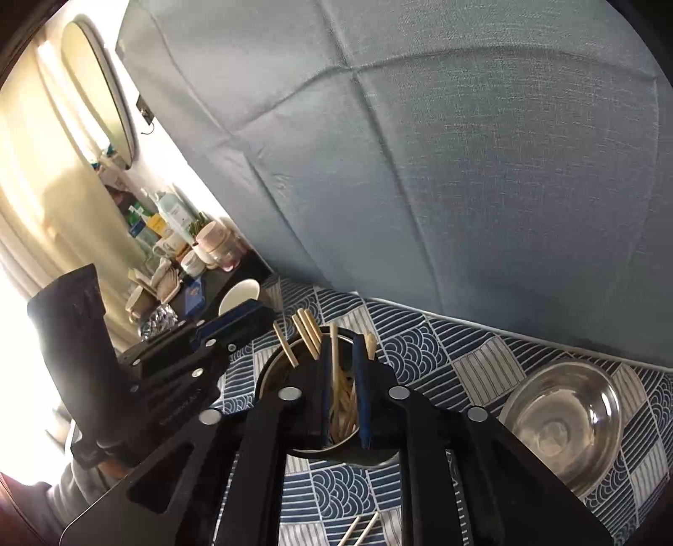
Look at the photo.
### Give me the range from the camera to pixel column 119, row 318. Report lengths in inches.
29.8 in

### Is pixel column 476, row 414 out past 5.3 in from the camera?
no

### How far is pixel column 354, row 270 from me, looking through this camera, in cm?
36.4 cm

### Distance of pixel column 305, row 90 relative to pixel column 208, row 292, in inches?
18.3 in

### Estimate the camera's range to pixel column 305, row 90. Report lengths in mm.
164 mm

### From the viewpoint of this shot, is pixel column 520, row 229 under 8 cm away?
no

